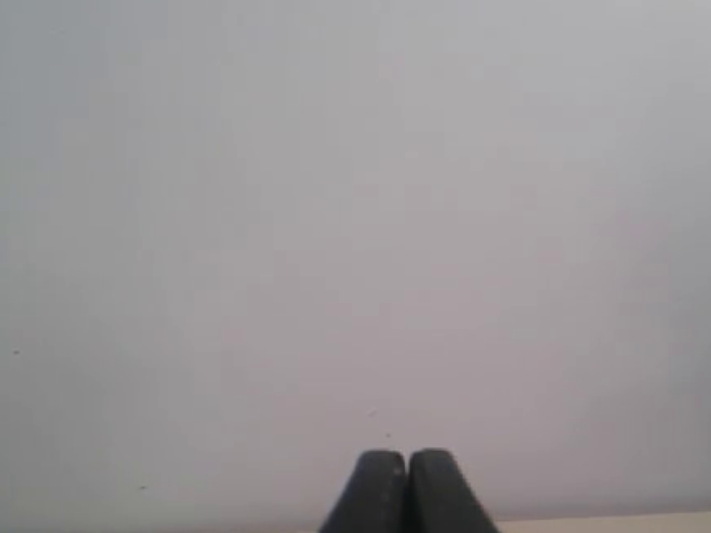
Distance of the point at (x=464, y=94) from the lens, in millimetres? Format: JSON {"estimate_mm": 609}
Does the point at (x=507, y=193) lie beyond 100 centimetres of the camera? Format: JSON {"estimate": false}
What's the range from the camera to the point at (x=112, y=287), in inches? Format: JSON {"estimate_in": 25.0}
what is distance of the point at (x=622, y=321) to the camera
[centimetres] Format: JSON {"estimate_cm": 68.1}
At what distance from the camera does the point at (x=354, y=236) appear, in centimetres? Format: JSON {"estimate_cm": 63.6}
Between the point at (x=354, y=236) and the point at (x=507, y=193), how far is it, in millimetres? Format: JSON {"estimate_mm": 126}
